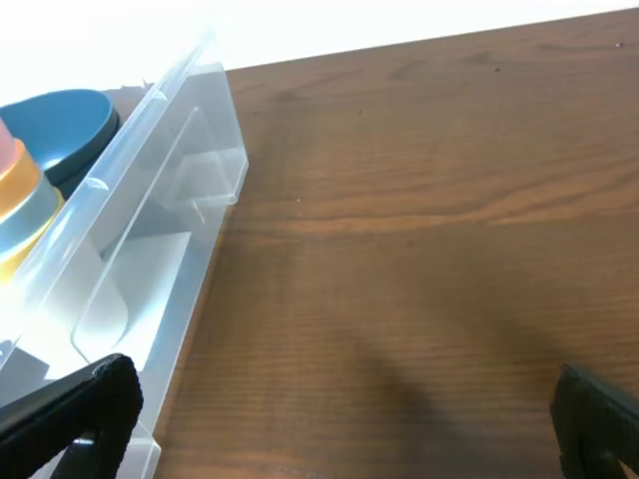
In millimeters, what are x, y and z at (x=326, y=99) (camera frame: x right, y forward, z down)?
(9, 487, -158)

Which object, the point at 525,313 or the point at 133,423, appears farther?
the point at 525,313

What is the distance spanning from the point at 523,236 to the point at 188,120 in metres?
0.24

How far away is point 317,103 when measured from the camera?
48.6 centimetres

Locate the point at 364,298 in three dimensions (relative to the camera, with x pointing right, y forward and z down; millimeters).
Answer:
(29, 281, 39)

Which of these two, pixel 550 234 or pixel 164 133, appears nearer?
pixel 164 133

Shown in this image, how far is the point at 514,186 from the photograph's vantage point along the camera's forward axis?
32.1cm

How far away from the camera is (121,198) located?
0.21 meters

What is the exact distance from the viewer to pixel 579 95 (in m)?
0.39

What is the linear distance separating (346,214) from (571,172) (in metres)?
0.17

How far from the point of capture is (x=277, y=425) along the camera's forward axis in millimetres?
235

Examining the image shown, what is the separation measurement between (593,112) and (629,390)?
0.853ft

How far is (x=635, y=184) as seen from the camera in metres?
0.29

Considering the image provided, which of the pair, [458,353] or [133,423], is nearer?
[133,423]

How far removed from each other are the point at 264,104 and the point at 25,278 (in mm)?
396

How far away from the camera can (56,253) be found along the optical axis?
168mm

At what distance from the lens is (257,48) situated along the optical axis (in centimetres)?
58.2
